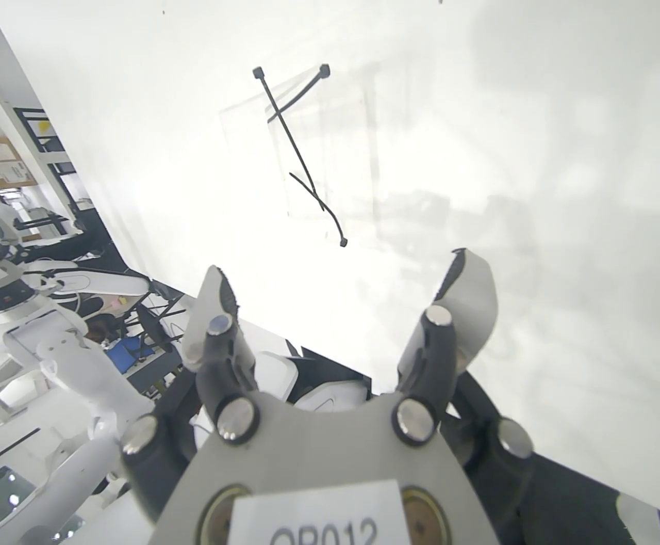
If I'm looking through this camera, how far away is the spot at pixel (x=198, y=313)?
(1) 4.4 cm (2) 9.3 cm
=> (2)
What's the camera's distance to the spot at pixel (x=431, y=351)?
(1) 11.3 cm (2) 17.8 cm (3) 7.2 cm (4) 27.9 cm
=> (3)
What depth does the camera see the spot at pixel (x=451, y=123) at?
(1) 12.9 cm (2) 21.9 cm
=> (1)
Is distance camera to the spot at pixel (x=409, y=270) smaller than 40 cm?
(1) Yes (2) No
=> (1)
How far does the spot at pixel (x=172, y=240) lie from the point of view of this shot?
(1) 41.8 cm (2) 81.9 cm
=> (1)
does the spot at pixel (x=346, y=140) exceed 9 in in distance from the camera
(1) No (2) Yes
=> (1)
